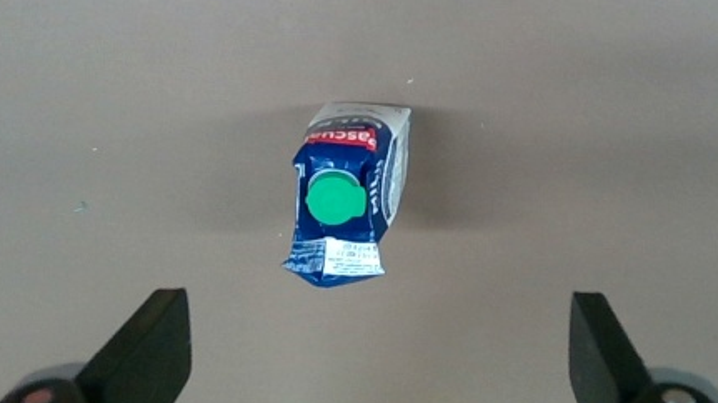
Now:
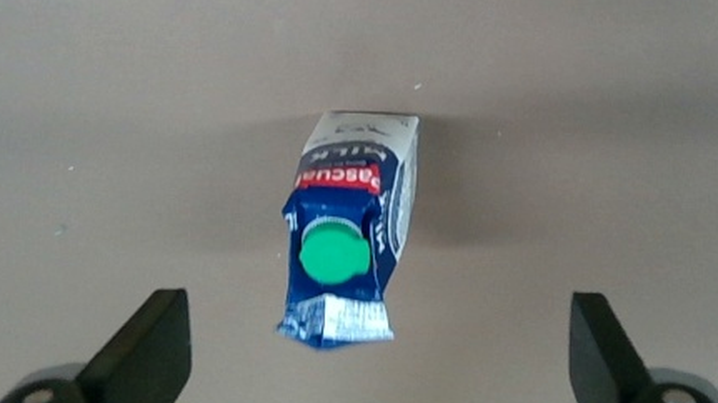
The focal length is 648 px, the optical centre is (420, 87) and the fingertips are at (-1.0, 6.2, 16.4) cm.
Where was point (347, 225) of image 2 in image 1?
[347, 175]
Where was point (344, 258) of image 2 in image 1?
[343, 203]
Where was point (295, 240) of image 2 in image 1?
[303, 186]
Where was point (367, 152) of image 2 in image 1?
[365, 121]
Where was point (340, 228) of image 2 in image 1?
[341, 177]
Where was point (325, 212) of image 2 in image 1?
[329, 164]
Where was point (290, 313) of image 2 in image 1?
[296, 250]
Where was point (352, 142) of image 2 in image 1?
[352, 116]
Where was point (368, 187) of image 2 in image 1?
[366, 145]
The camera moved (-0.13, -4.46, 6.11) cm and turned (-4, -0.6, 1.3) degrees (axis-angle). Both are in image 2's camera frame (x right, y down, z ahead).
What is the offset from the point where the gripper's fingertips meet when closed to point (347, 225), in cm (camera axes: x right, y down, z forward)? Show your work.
In image 1: (347, 175)
Lens distortion: small
With the camera's turn undone = (347, 175) rotated by (4, 0.6, -1.3) degrees = (356, 131)
Shift in y = 131 - 225 = -94 px
Pixels from centre = 131 - 87 = 44 px
Depth = (focal length × move down - pixels from centre × move ahead) / shift = (648 × (-4.46) - 44 × 6.11) / (-94) = (-2890.08 - 268.84) / (-94) = -3158.92 / (-94) = 33.6 cm
Right of the camera = (x - centre x) × depth / focal length = (347 - 420) × 33.6 / 648 = -3.8 cm
Down from the camera = (y - centre y) × depth / focal length = (225 - 87) × 33.6 / 648 = 7.2 cm
From the fingertips = (right, down, depth) - fingertips = (-3.8, 7.2, 33.6) - (-1.0, 6.2, 16.4) = (-2.8, 1.0, 17.2) cm
Between the fingers? no
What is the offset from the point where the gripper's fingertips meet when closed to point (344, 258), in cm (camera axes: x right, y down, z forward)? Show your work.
In image 1: (343, 203)
Lens distortion: small
With the camera's turn undone = (343, 203) rotated by (4, 0.6, -1.3) degrees = (353, 158)
Shift in y = 158 - 258 = -100 px
Pixels from centre = 158 - 87 = 71 px
Depth = (focal length × move down - pixels from centre × move ahead) / shift = (648 × (-4.46) - 71 × 6.11) / (-100) = (-2890.08 - 433.81) / (-100) = -3323.89 / (-100) = 33.2 cm
Right of the camera = (x - centre x) × depth / focal length = (344 - 420) × 33.2 / 648 = -3.9 cm
Down from the camera = (y - centre y) × depth / focal length = (258 - 87) × 33.2 / 648 = 8.8 cm
From the fingertips = (right, down, depth) - fingertips = (-3.9, 8.8, 33.2) - (-1.0, 6.2, 16.4) = (-2.9, 2.6, 16.8) cm
Between the fingers? no
